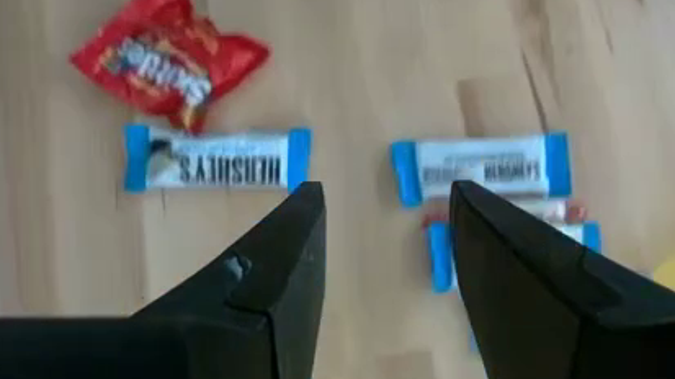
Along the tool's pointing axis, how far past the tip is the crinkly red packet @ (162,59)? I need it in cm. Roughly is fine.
18

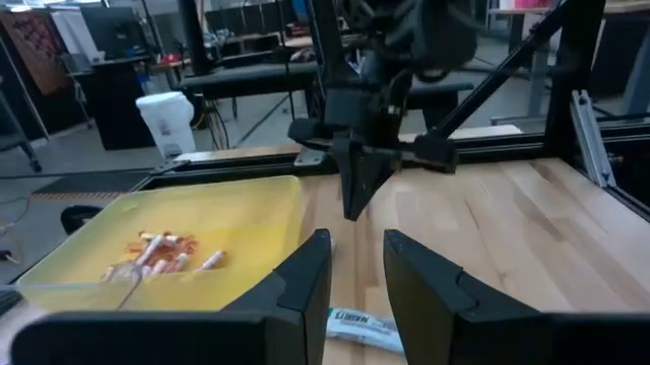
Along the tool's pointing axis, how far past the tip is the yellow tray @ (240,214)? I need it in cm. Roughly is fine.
33

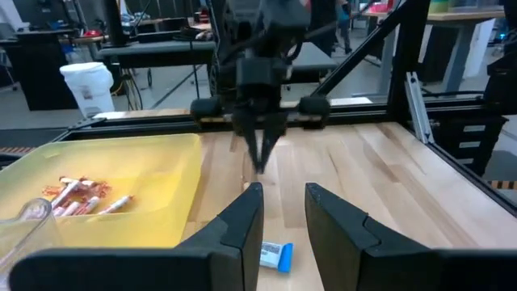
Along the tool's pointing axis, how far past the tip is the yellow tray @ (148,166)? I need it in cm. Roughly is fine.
31

